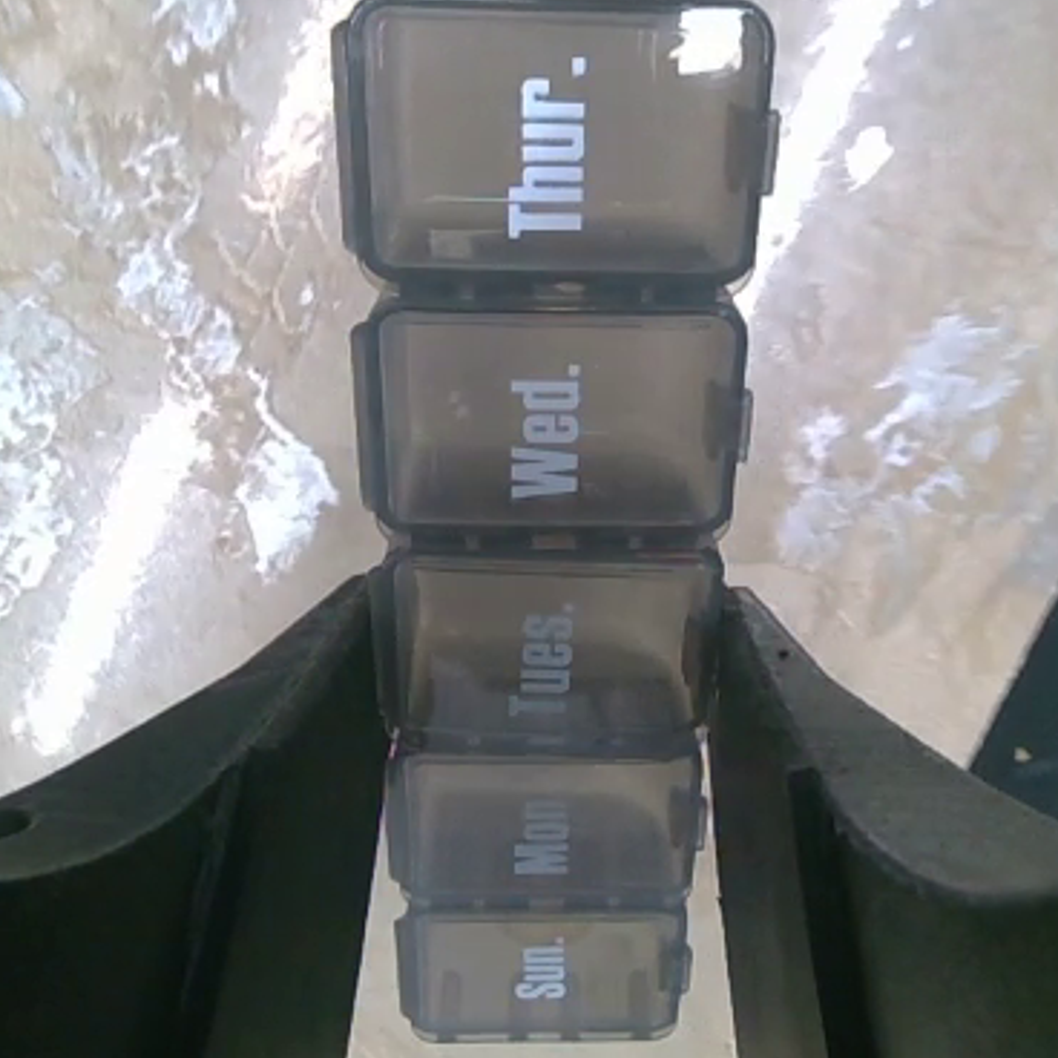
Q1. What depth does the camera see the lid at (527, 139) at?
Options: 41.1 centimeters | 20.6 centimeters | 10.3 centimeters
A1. 10.3 centimeters

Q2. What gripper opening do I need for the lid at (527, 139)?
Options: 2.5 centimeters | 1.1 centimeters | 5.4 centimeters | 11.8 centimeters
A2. 2.5 centimeters

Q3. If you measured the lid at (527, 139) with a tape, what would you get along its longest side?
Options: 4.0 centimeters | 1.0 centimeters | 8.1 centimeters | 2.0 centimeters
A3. 4.0 centimeters

